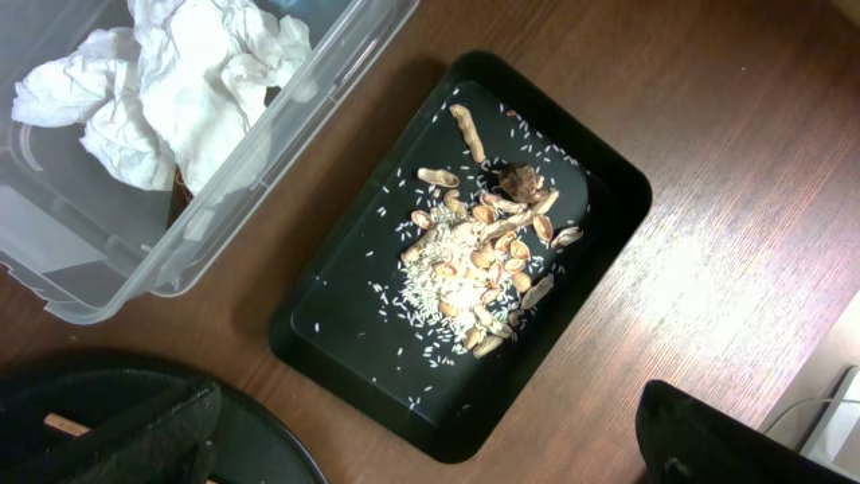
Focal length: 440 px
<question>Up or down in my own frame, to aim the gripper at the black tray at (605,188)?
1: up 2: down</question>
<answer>2</answer>
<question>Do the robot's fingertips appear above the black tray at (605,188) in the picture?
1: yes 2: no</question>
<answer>2</answer>
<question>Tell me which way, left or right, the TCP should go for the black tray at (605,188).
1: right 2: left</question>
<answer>1</answer>
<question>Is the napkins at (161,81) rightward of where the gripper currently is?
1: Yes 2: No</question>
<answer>2</answer>
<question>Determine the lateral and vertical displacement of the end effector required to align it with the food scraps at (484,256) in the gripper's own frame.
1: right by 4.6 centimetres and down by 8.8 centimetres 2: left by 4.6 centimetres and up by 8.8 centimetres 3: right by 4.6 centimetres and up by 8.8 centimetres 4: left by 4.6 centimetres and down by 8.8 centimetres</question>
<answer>1</answer>
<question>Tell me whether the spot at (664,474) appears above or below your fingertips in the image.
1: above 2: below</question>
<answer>2</answer>
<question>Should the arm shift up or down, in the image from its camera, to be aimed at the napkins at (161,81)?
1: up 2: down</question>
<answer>1</answer>
